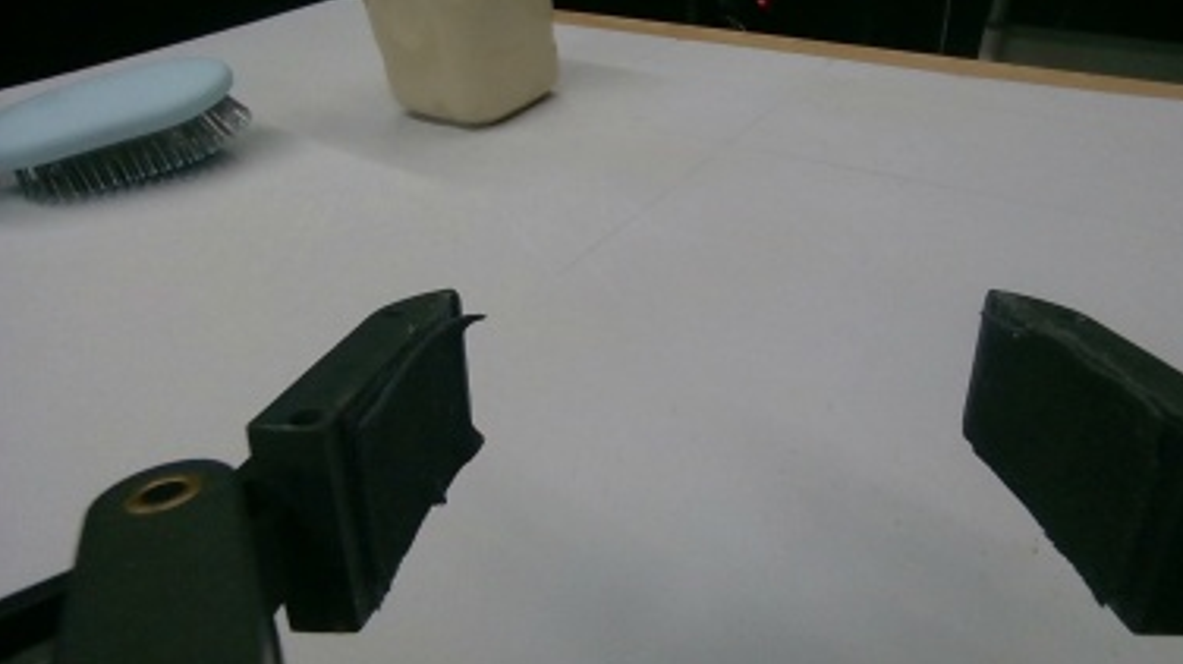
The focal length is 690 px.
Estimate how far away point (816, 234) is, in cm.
27.6
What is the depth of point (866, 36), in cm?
172.8
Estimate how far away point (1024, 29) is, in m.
1.499
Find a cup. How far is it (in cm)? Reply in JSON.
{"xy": [457, 20], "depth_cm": 34.2}
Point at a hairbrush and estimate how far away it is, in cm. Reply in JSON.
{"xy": [117, 124], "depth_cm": 32.4}
